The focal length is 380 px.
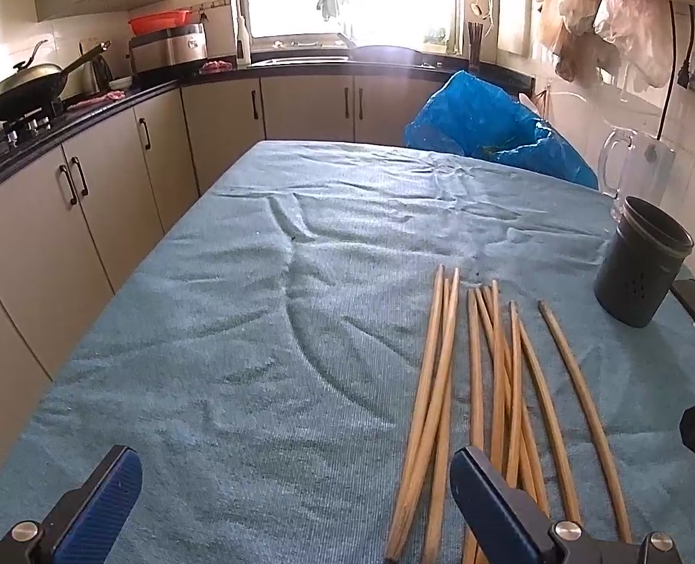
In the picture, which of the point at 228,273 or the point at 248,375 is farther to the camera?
the point at 228,273

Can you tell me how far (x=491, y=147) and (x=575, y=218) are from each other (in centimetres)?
44.7

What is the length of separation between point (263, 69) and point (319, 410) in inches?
59.02

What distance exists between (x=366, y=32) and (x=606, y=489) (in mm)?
2149

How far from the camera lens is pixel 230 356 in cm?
23.8

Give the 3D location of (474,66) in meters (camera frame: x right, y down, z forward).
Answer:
(0.660, -1.099, 1.623)

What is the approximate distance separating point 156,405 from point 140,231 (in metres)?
1.249

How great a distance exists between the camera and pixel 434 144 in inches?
30.89

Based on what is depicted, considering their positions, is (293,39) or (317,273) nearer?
(317,273)

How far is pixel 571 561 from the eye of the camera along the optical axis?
0.169 feet

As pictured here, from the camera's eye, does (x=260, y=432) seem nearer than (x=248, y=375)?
Yes

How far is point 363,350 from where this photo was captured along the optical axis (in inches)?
9.81

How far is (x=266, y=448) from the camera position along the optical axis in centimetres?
18.6

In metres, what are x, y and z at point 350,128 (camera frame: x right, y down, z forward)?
(0.027, -0.631, 1.471)

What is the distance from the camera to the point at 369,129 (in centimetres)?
146.9

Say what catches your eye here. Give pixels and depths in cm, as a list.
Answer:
- blue cloth (238, 359): 23.6 cm

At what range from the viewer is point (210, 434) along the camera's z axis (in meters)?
0.189

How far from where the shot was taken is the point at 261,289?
0.974 feet
